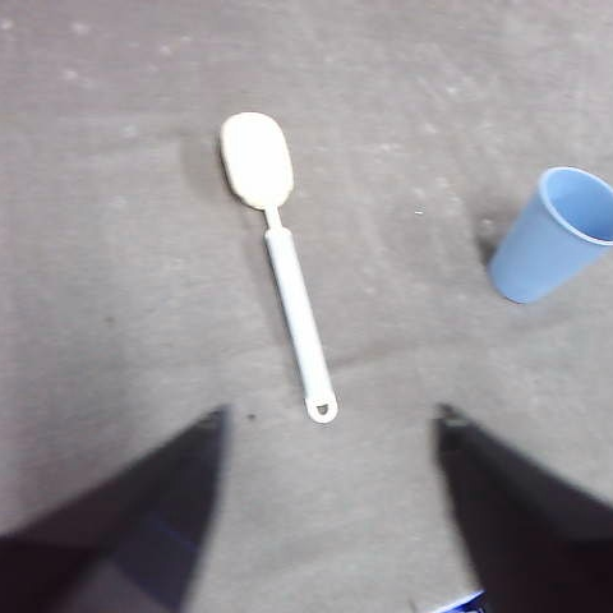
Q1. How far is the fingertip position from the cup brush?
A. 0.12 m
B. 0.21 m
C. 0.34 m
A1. C

